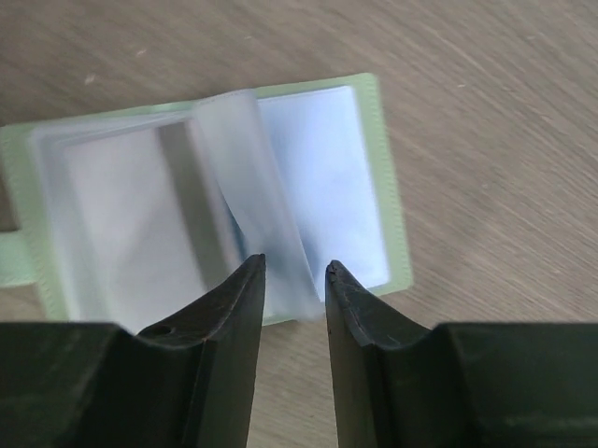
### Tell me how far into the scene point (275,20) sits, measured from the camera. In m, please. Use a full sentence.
Point (275,20) lies at roughly 0.161 m from the camera.

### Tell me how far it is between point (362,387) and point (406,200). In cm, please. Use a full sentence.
Taking depth into account, point (362,387) and point (406,200) are 13.1 cm apart.

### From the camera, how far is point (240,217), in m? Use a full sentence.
From the viewpoint of this photo, point (240,217) is 0.161 m away.

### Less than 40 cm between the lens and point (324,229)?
yes

